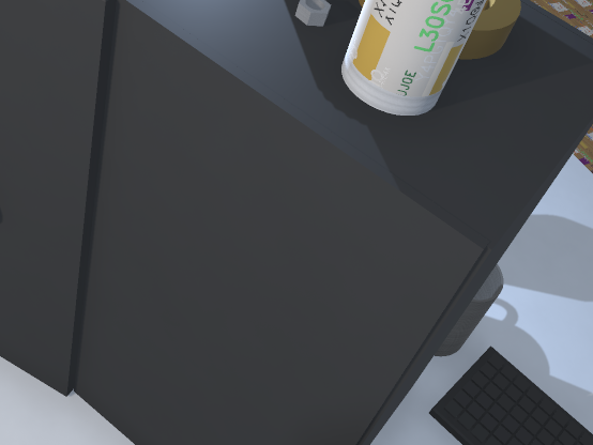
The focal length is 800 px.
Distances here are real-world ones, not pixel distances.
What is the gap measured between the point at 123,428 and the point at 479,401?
392mm

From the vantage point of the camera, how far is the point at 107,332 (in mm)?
714

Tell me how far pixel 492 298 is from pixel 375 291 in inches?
17.53

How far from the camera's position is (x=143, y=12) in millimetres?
473

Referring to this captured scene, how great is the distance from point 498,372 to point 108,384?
1.489 ft

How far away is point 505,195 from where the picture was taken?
1.469 ft

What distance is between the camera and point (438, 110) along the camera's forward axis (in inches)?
19.03

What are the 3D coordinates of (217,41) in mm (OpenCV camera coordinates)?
(-47, -107, 474)

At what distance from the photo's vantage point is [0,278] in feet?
2.396

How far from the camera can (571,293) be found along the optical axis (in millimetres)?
1087

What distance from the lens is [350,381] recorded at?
0.543 meters

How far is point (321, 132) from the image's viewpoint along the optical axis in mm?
443

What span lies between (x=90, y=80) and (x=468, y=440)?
585mm

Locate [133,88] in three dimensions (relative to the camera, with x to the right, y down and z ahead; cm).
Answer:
(-10.4, -8.6, 51.6)
